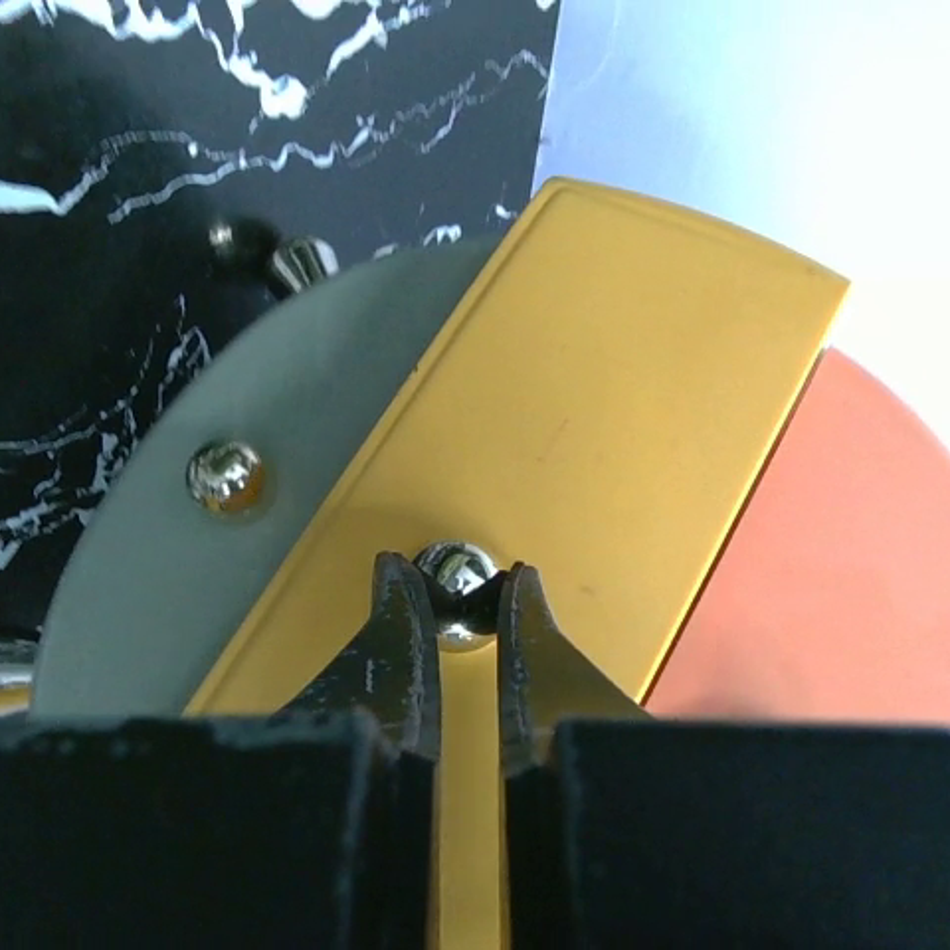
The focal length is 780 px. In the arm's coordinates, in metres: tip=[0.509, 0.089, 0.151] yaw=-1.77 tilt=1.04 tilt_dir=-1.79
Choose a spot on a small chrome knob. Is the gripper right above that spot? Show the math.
Small chrome knob: at (460, 574)
Where the gripper would land: (6, 347)
Offset right in the image ≈ -0.002 m
Offset up in the image ≈ 0.004 m
Image right, in the arm's axes = (cos(yaw), sin(yaw)) = (cos(-1.77), sin(-1.77)) = (-0.198, -0.980)
Image up, in the arm's axes = (-sin(yaw), cos(yaw)) = (0.980, -0.198)
Move = offset right × image right + offset up × image up = -0.002 × (-0.198, -0.980) + 0.004 × (0.980, -0.198) = (0.004, 0.001) m
Target = tip + move = (0.509, 0.089) + (0.004, 0.001) = (0.513, 0.090) m
Length of the move = √(0.004² + 0.001²) = 0.004 m
Lined up (within 0.02 m)? 0.004 < 0.02, so yes
